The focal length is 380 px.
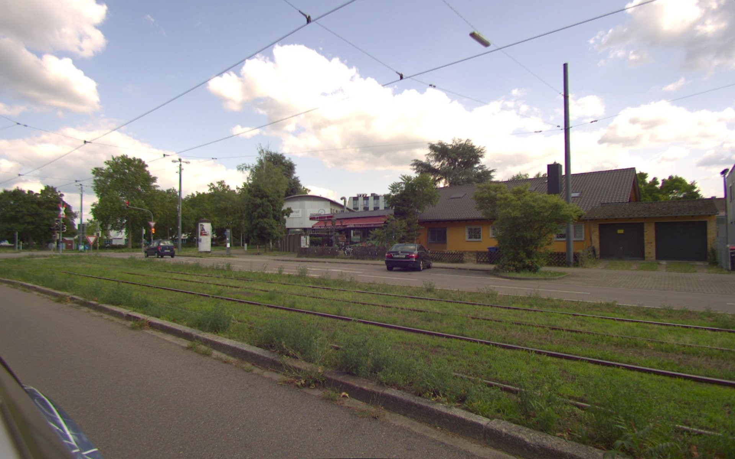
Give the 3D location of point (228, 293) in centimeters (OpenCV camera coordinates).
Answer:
(-372, 179, 1067)

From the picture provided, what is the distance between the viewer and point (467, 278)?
16344 mm

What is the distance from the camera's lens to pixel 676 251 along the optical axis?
73.4 ft

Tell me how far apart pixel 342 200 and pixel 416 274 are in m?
24.0

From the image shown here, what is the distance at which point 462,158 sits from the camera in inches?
2388

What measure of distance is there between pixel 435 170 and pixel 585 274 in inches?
1832

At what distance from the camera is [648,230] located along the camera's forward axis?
22973mm

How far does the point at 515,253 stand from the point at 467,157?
4470cm

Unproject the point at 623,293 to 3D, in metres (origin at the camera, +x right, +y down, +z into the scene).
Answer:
(7.82, 1.89, 11.44)

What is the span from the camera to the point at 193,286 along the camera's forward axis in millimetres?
12799

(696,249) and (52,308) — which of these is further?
(696,249)

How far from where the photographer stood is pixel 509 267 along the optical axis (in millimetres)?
17926

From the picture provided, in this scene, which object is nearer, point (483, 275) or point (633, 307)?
point (633, 307)

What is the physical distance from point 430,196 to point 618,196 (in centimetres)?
1395

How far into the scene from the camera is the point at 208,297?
10.2 meters

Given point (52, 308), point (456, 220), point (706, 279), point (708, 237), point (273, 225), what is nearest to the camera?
point (52, 308)

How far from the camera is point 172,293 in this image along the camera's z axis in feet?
35.9

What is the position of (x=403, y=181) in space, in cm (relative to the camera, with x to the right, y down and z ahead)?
(371, -404, 3391)

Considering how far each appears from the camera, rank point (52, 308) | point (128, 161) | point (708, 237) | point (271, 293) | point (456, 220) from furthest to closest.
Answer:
point (128, 161) → point (456, 220) → point (708, 237) → point (271, 293) → point (52, 308)

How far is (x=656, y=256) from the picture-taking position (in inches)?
894

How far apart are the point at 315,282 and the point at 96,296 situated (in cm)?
616

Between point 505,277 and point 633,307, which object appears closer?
point 633,307

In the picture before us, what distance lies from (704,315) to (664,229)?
64.4ft
